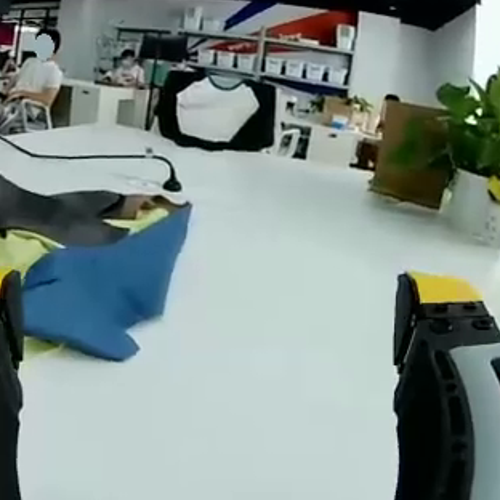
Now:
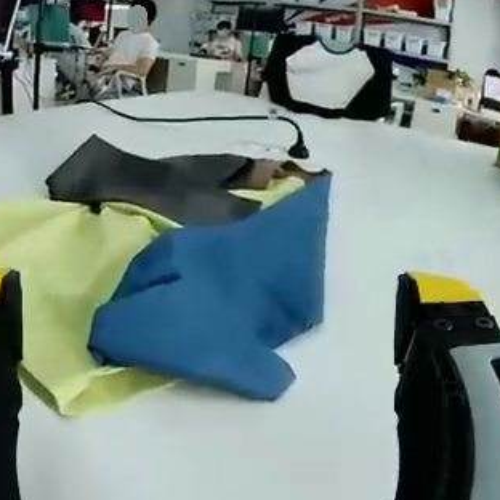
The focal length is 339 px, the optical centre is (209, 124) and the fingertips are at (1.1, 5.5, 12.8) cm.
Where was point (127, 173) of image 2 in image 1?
[25, 208]
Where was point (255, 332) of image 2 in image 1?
[112, 318]
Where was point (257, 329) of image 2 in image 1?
[113, 316]
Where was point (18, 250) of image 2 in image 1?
out of view
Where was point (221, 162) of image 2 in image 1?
[100, 197]
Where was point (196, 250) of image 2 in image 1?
[71, 263]
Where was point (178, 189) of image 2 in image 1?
[64, 220]
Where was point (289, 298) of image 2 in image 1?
[139, 297]
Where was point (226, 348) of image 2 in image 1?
[89, 325]
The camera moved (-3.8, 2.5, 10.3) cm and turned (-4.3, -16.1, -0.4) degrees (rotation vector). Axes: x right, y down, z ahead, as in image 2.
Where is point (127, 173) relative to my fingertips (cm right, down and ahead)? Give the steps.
Match in image 1: (25, 208)
Lens distortion: too large to triangulate
Estimated depth ≈ 34.1 cm
Right of the camera ≈ -8.5 cm
Down from the camera ≈ 5.2 cm
Offset = (right, down, depth) - fingertips = (-8.5, 5.2, 34.1) - (1.1, 5.5, 12.8) = (-9.6, -0.3, 21.3) cm
If I closed now, would that point be between the fingertips? no
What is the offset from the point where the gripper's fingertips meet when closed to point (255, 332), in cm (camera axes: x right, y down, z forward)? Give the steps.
Match in image 1: (112, 318)
Lens distortion: too large to triangulate
Estimated depth ≈ 16.8 cm
Right of the camera ≈ 2.7 cm
Down from the camera ≈ 12.1 cm
Offset = (right, down, depth) - fingertips = (2.7, 12.1, 16.8) - (1.1, 5.5, 12.8) = (1.6, 6.6, 4.0) cm
If I closed now, would that point be between the fingertips? no
